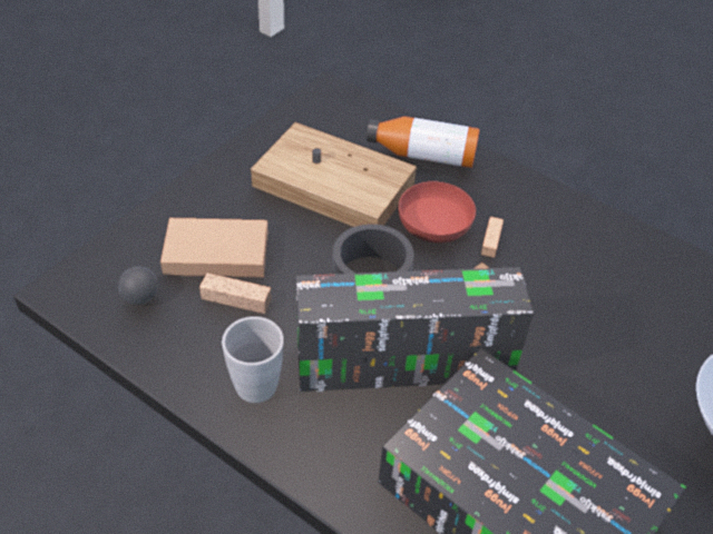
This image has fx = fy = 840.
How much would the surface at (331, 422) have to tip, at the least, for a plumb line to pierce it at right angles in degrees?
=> 0
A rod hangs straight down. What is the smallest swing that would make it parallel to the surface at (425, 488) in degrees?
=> 0
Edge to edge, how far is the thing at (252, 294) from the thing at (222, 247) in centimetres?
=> 1.5
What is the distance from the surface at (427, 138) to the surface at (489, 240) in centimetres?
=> 17.5
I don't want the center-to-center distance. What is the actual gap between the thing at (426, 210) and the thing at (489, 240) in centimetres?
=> 1.9
